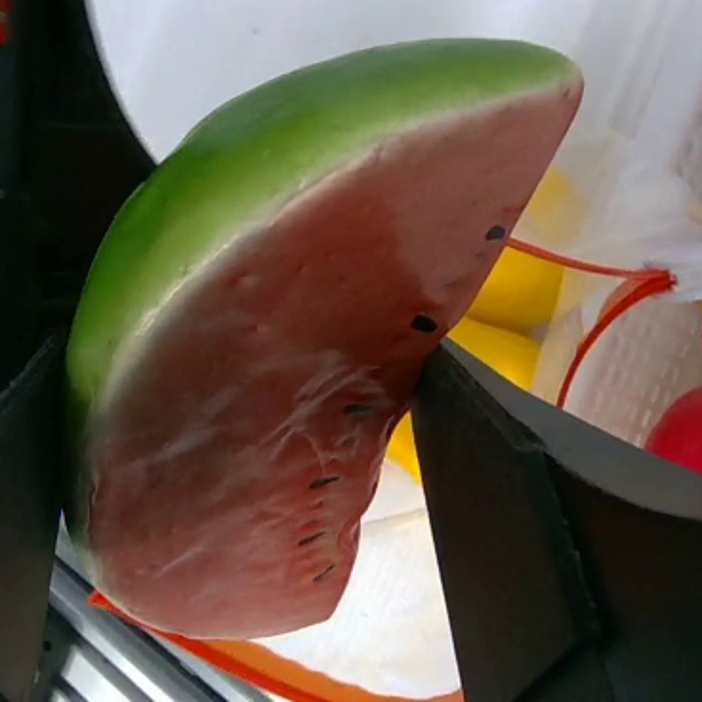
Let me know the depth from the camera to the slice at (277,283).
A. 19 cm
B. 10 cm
B
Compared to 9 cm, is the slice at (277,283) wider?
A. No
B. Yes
A
